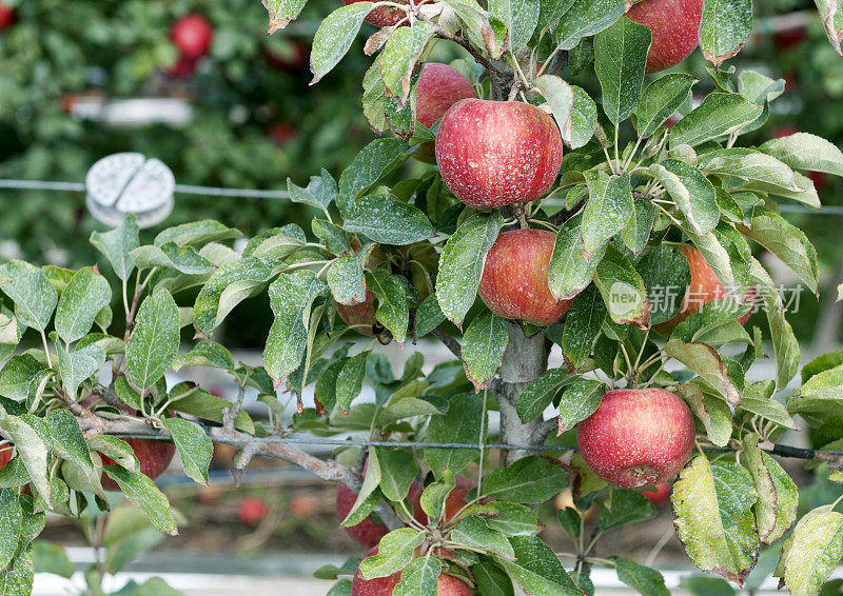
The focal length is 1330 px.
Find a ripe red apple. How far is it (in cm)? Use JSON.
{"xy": [497, 152], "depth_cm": 80.4}
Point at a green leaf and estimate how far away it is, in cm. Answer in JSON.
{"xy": [710, 524], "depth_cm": 86.8}
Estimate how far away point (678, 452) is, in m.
0.876
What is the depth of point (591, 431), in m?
0.889
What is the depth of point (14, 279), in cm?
94.6
